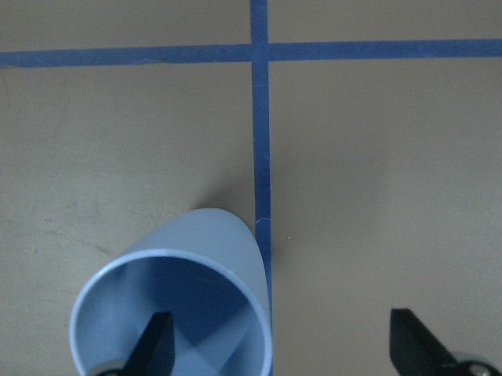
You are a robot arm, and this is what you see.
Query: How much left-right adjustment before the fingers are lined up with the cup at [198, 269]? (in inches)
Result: Approximately 1.9 in to the left.
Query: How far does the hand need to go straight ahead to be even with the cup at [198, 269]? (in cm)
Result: Around 7.4 cm to go.
